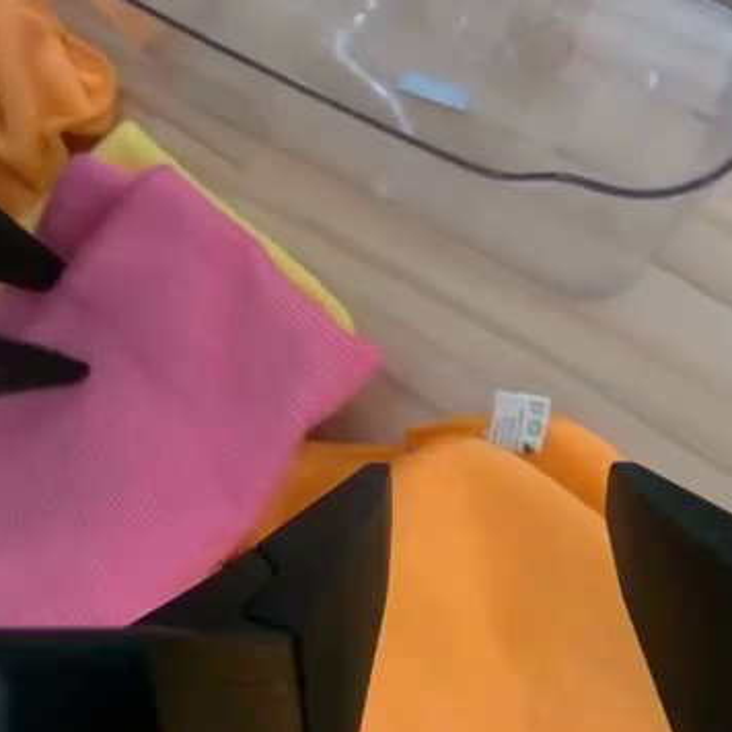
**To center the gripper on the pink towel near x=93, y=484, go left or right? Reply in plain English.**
In the photo, the pink towel near x=93, y=484 is found to the left of the gripper.

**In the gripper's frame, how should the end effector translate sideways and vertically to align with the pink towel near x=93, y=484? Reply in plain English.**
Aligning the claw with the pink towel near x=93, y=484 in the gripper frame takes 5.3 inches to the left and 2.4 inches down.

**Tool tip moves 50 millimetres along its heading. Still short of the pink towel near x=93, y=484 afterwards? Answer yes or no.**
yes

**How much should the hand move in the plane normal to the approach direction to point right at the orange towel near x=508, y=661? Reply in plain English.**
To line the gripper up with the orange towel near x=508, y=661 in its own frame, it should move 0.3 inches to the right and 3.9 inches down.

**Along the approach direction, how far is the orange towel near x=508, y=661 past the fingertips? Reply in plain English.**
Counting only the direction the gripper points, the orange towel near x=508, y=661 is ahead of the jaw tips by 2.6 inches.

